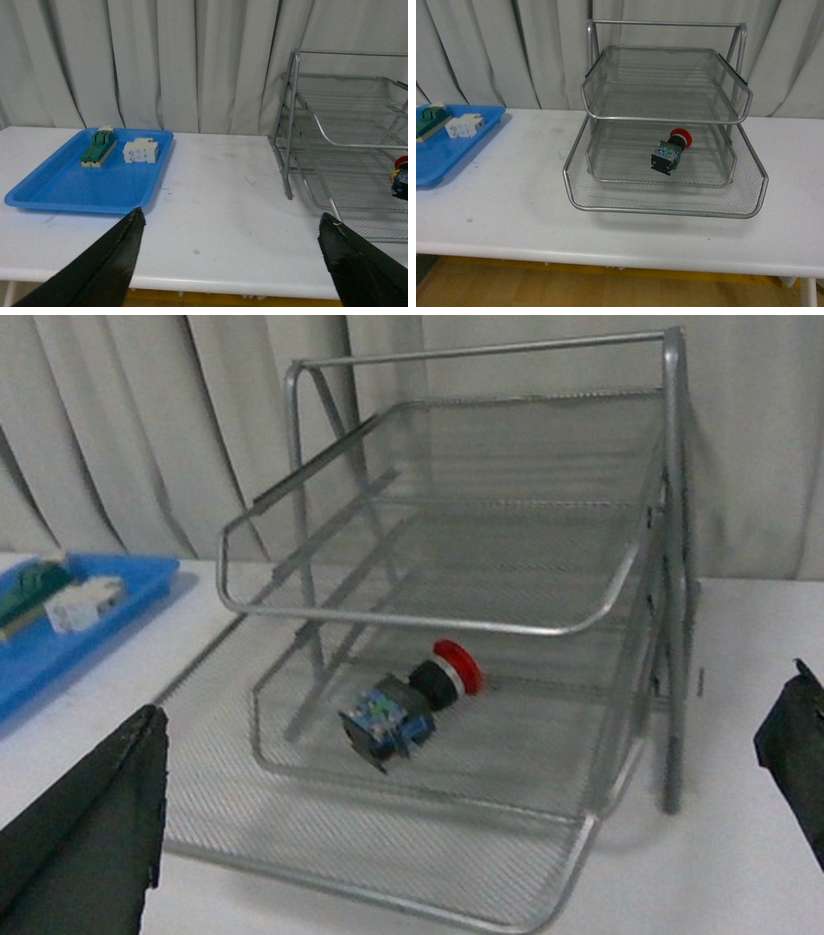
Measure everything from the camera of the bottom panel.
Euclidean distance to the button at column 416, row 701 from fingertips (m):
0.421
